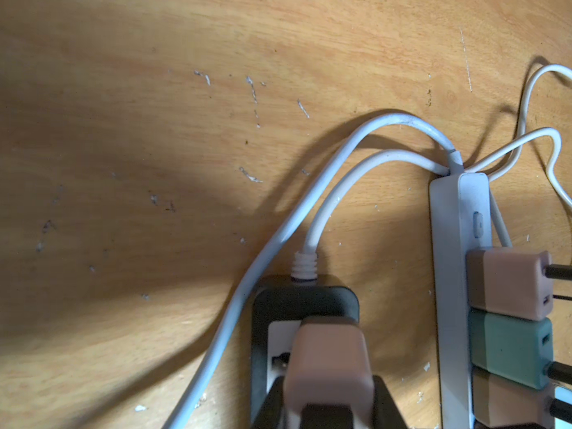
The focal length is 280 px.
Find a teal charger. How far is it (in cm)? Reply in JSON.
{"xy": [511, 344], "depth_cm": 18.6}
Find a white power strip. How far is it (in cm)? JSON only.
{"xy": [459, 192], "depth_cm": 20.4}
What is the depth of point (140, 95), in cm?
11.9
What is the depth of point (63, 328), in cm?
10.7
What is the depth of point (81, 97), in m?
0.11
